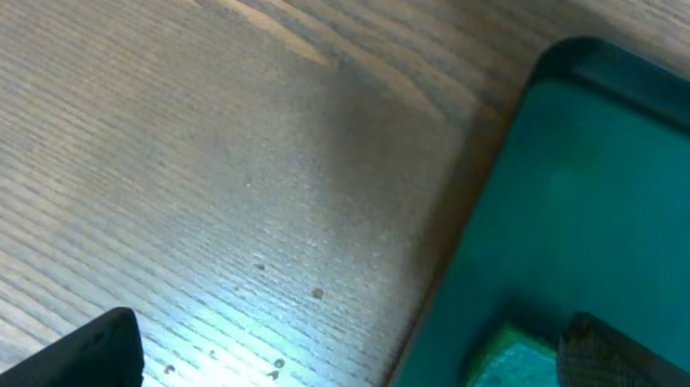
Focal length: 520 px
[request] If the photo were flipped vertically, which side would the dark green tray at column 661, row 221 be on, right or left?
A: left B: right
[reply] B
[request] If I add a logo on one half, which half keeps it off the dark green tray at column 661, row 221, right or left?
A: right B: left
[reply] B
